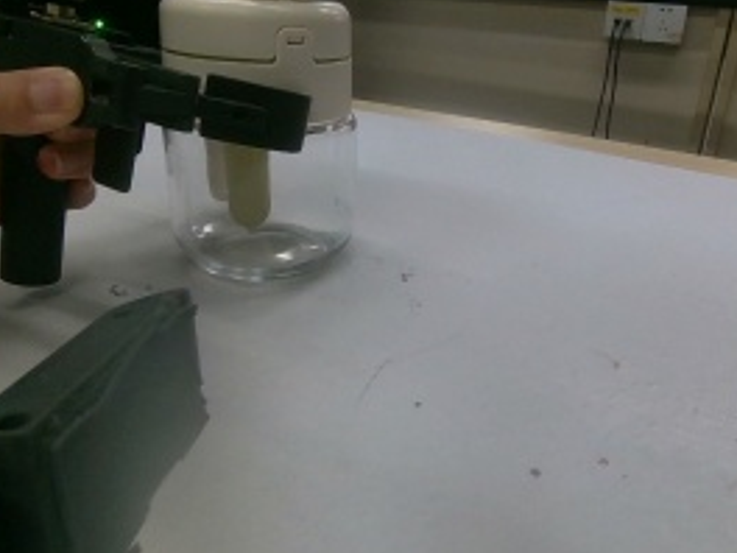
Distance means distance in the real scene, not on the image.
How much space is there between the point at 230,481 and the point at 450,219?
198mm

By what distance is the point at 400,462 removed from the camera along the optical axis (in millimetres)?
185

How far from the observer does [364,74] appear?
5.620 ft

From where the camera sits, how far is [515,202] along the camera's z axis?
0.35m

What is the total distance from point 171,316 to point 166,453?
1.8 centimetres

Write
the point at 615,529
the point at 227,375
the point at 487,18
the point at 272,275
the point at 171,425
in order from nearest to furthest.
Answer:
the point at 171,425 < the point at 615,529 < the point at 227,375 < the point at 272,275 < the point at 487,18

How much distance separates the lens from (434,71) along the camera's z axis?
5.282ft

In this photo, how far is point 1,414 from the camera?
0.06m

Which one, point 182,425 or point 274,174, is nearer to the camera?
point 182,425

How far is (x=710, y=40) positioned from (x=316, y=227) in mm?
1354

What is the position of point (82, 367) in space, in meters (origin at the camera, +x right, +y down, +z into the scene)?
(-0.032, 0.010, 0.071)

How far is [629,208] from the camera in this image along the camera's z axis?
0.34 m

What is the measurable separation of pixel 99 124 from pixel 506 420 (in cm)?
16.3

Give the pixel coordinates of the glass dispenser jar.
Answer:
(261, 196)

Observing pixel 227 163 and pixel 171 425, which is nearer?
pixel 171 425

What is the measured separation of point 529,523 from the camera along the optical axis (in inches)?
6.43

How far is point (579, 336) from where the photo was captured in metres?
0.23

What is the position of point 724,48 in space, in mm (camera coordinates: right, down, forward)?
(778, -498, 1256)

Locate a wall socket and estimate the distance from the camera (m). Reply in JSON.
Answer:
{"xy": [643, 23], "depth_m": 1.312}
